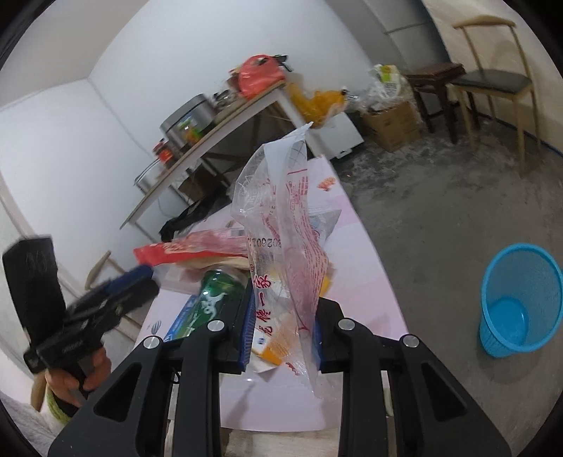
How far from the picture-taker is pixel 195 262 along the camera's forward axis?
11.74 inches

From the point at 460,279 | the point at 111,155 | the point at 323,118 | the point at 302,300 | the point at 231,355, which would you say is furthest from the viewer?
the point at 111,155

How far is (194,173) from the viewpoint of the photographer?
1.744 meters

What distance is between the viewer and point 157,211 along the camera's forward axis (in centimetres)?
156.3

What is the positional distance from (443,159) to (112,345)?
2588 mm

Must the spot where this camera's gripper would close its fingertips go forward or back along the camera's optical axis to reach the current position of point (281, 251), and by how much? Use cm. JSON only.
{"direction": "back", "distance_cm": 3.8}

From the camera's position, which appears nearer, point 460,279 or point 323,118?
point 460,279

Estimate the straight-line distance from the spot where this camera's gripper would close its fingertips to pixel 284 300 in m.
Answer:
0.036

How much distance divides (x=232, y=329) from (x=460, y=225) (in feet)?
2.923

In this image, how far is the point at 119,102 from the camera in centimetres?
168.5

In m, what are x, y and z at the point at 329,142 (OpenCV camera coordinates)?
(0.384, -0.688, 1.519)

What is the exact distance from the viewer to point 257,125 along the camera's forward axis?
1628 millimetres

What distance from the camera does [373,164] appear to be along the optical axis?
1.290m

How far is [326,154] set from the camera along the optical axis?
154.9cm

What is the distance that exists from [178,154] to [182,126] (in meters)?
0.141

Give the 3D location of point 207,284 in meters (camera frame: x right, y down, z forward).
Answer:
(-0.100, 0.071, 0.283)

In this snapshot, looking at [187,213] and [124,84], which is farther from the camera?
[124,84]

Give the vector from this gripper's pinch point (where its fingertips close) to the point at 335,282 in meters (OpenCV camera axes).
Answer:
(0.065, 0.022, 0.119)

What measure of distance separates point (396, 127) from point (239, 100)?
40.03 inches

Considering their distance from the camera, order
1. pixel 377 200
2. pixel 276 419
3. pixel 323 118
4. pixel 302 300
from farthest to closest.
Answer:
pixel 323 118, pixel 377 200, pixel 276 419, pixel 302 300

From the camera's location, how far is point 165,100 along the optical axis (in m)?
1.741

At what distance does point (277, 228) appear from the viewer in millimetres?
92

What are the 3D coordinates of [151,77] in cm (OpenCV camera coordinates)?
(-138.3, -167.7, 157.0)

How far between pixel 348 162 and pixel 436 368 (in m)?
1.630

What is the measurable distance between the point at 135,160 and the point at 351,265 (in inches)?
103.02

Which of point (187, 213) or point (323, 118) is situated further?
point (323, 118)

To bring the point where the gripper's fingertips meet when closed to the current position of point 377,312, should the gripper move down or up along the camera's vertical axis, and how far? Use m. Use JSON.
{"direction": "down", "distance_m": 0.041}
